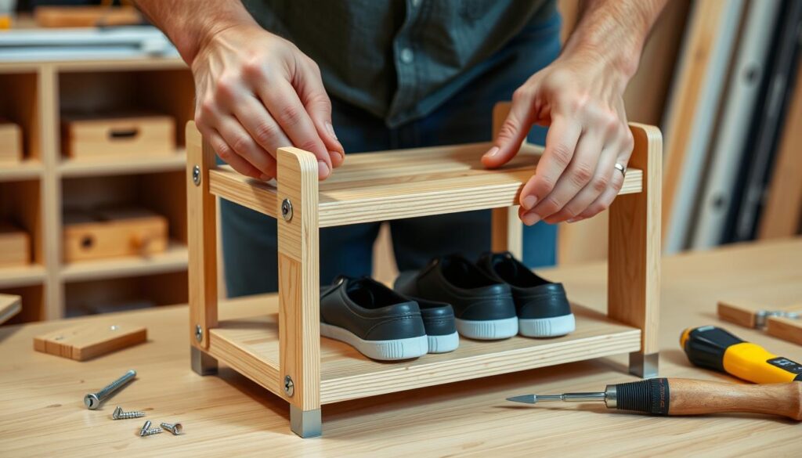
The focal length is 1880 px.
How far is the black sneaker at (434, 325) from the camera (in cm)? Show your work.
Edges: (423, 299), (443, 353)
Actual size parallel to the image plane ≈ 5.3 cm
Size in pixels = √((443 − 423)² + (353 − 299)²) = 58 px
Depth = focal length × actual size / size in pixels = 1880 × 5.3 / 58 = 171.8 cm
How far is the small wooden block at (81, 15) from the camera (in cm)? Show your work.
Edges: (33, 17), (141, 15)
Actual size parallel to the image plane ≈ 20.3 cm
Size in pixels = √((141 − 33)² + (17 − 15)²) = 108 px
Depth = focal length × actual size / size in pixels = 1880 × 20.3 / 108 = 353.4 cm
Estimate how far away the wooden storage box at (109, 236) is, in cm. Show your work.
Edges: (62, 238), (168, 229)
Actual size parallel to the image plane ≈ 20.8 cm
Size in pixels = √((168 − 62)² + (238 − 229)²) = 106 px
Depth = focal length × actual size / size in pixels = 1880 × 20.8 / 106 = 368.9 cm
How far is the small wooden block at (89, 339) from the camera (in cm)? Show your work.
Edges: (34, 350), (147, 332)
Actual size parallel to the image plane ≈ 11.5 cm
Size in pixels = √((147 − 34)² + (350 − 332)²) = 114 px
Depth = focal length × actual size / size in pixels = 1880 × 11.5 / 114 = 189.6 cm
